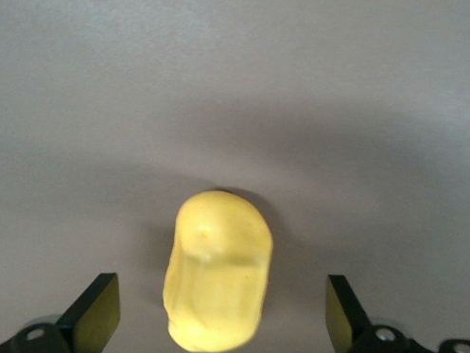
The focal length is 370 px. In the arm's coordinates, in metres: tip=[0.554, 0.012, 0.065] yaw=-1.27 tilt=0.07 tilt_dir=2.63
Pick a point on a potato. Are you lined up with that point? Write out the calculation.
Potato: pixel (218, 281)
Going straight down, the gripper lands at: (224, 291)
Error right in the image ≈ -0.003 m
Error up in the image ≈ 0.005 m
Image right, in the arm's axes = (cos(yaw), sin(yaw)) = (cos(-1.27), sin(-1.27)) = (0.296, -0.955)
Image up, in the arm's axes = (-sin(yaw), cos(yaw)) = (0.955, 0.296)
Move = error right × image right + error up × image up = -0.003 × (0.296, -0.955) + 0.005 × (0.955, 0.296) = (0.004, 0.004) m
Goal = tip + move = (0.554, 0.012) + (0.004, 0.004) = (0.558, 0.016) m
Distance to move = √(0.004² + 0.004²) = 0.006 m
Lined up (within 0.02 m)? 0.006 < 0.02, so yes
